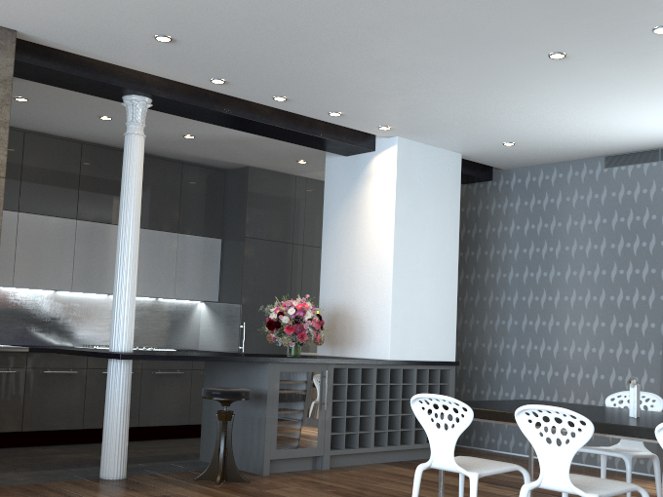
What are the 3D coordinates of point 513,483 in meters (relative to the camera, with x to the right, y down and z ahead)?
(1.47, 1.91, 6.98)

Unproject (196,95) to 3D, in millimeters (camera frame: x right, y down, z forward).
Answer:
(-1070, -1216, 6863)

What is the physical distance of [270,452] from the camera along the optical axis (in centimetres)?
689

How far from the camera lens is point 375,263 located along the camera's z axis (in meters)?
8.05

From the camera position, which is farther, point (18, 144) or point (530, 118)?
point (18, 144)

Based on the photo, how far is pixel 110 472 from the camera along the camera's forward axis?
6.34 meters

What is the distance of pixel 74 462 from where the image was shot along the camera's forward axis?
7074mm

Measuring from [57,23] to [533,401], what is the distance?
4.06 metres

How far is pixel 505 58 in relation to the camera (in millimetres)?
5742

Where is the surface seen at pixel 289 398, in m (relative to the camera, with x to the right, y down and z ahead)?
(-0.35, 1.22, 7.05)

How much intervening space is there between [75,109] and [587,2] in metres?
4.58

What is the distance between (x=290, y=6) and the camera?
16.4 feet

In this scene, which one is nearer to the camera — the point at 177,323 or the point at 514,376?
the point at 514,376

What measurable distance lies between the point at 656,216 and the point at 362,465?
3531 millimetres

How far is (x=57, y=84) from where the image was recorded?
6.41 metres

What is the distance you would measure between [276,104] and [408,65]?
1504mm

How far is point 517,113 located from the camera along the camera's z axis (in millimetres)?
7066

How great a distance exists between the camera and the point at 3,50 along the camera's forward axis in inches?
217

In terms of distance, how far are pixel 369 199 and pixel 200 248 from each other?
93.9 inches

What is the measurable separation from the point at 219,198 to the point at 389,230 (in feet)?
8.77

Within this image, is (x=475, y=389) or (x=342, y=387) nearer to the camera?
(x=342, y=387)

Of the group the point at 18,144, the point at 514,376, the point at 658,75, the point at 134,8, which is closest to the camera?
the point at 134,8

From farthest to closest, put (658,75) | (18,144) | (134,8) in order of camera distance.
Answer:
(18,144) → (658,75) → (134,8)
